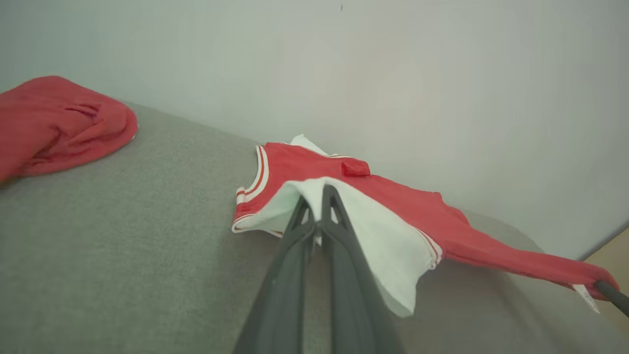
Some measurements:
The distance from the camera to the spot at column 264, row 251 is 0.22 m.
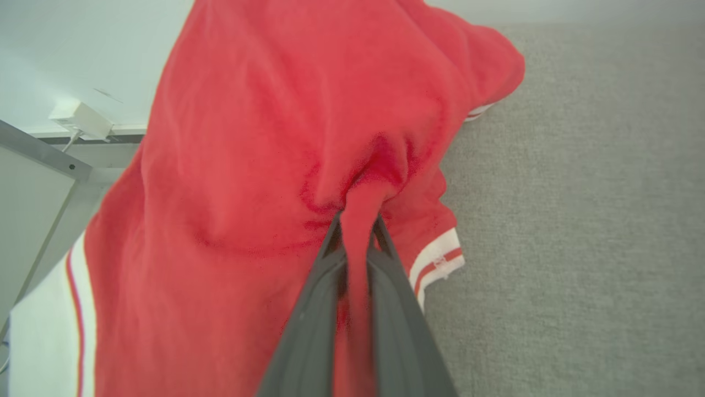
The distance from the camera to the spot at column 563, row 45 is 0.17 m.
